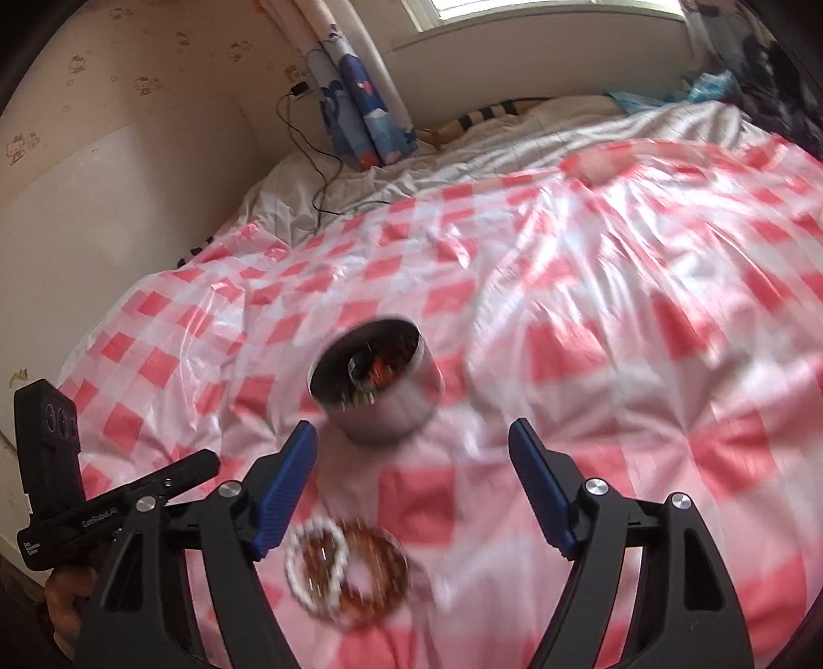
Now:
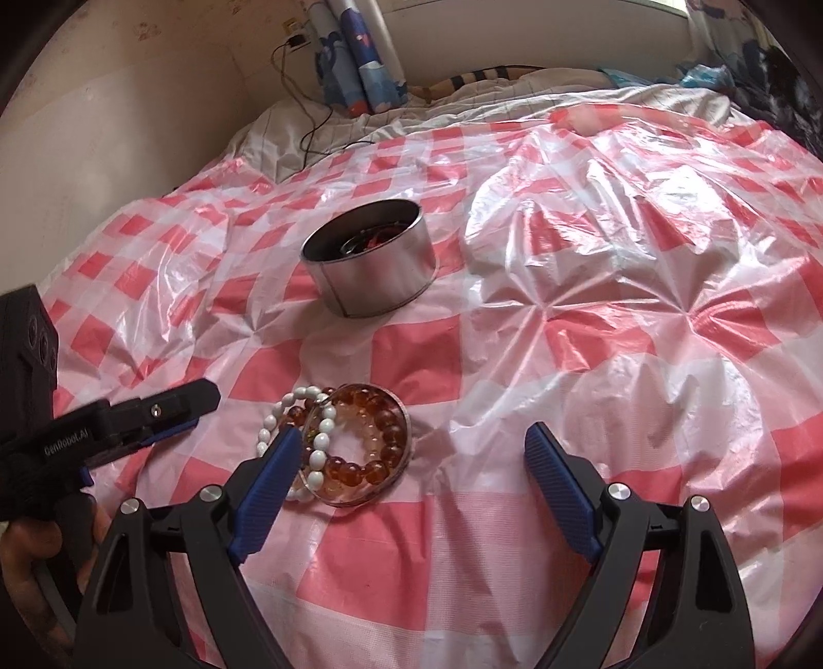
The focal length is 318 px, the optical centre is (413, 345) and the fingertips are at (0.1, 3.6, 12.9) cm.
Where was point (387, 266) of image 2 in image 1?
[391, 406]
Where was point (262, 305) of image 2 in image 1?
[280, 410]
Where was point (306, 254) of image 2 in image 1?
[314, 383]
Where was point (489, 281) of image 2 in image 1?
[488, 422]
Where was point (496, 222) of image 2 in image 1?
[499, 337]
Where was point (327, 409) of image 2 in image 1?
[341, 547]
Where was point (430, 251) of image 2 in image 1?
[434, 375]
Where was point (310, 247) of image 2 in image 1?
[317, 372]
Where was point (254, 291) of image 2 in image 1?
[272, 394]
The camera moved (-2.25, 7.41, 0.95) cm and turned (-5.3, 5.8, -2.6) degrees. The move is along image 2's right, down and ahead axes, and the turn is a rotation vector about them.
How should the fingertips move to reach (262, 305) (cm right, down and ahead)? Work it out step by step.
In image 1: (280, 410)
Lens distortion: too large to triangulate
Depth by eye ≈ 28.2 cm
Right of the camera ≈ -14.7 cm
Down from the camera ≈ -3.9 cm
Offset = (right, down, depth) - fingertips = (-14.7, -3.9, 28.2) - (0.1, 3.6, 12.9) = (-14.8, -7.5, 15.3) cm
Between the fingers? no
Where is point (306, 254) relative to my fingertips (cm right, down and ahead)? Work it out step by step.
In image 1: (314, 383)
Lens distortion: too large to triangulate
Depth by eye ≈ 23.0 cm
Right of the camera ≈ -8.3 cm
Down from the camera ≈ -7.1 cm
Offset = (right, down, depth) - fingertips = (-8.3, -7.1, 23.0) - (0.1, 3.6, 12.9) = (-8.4, -10.7, 10.1) cm
Between the fingers? no
